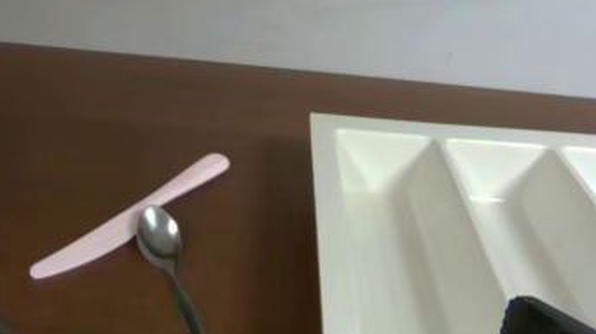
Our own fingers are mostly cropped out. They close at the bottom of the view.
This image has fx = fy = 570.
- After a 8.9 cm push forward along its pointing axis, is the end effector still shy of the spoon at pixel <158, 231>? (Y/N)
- Y
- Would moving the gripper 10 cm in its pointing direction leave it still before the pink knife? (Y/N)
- Y
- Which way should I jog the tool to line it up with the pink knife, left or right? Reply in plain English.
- Left, I think.
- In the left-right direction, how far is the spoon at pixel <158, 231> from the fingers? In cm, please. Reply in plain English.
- Maybe 4.8 cm left.
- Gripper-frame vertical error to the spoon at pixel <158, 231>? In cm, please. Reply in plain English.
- You'd move 13.7 cm down.
